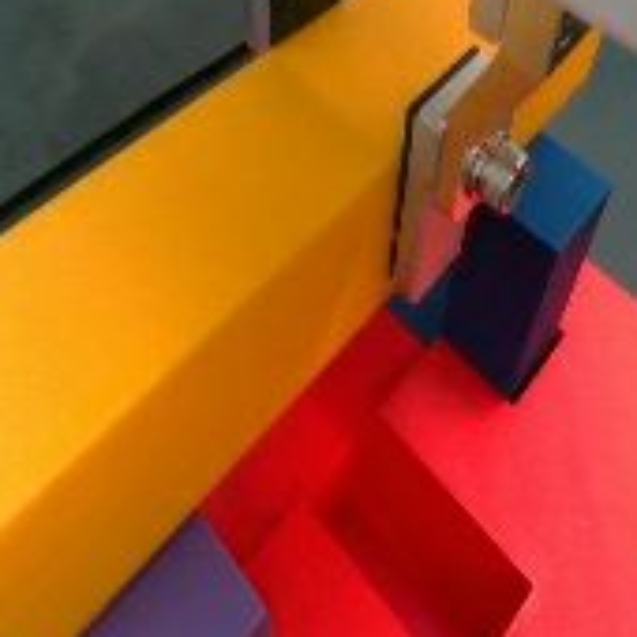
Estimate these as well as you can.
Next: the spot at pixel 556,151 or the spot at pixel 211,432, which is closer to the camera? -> the spot at pixel 211,432
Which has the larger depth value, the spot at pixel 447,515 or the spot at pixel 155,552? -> the spot at pixel 447,515
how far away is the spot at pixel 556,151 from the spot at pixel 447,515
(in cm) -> 9 cm
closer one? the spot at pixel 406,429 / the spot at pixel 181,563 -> the spot at pixel 181,563
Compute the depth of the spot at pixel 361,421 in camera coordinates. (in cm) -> 21 cm
